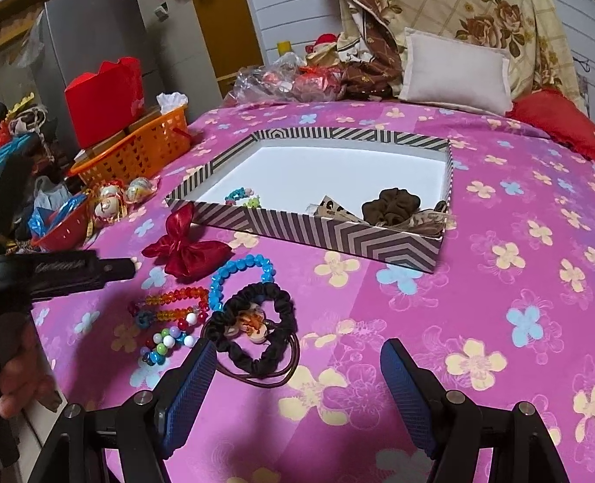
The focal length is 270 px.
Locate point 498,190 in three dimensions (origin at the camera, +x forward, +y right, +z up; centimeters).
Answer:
(27.3, 25.9, 7.4)

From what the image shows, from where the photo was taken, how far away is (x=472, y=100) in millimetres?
655

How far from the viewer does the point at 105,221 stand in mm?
402

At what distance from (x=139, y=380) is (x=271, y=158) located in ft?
1.222

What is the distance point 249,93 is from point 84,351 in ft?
3.007

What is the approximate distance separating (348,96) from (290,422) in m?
1.001

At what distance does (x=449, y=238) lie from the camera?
0.744 ft

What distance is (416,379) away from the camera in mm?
76

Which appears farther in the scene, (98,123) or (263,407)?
(98,123)

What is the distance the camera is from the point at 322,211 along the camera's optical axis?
0.791 ft

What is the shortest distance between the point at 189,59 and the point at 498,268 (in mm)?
1767

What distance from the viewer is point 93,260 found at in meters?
0.141

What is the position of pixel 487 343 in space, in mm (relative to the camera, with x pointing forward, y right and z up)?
(143, 133, -66)

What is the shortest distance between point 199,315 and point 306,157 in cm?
29.2

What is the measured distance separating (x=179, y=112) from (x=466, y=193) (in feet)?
1.981

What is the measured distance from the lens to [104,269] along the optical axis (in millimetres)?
171

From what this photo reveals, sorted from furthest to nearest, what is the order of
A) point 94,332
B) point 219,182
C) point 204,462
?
1. point 219,182
2. point 94,332
3. point 204,462

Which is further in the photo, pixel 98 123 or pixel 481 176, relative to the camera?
pixel 98 123

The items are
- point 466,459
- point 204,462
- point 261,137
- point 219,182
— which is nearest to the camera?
point 466,459

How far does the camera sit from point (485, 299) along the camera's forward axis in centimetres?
17.0

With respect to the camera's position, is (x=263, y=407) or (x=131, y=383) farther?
(x=131, y=383)

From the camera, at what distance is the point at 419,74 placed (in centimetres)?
74.5

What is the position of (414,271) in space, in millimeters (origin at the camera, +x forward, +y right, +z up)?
(206, 96, -23)
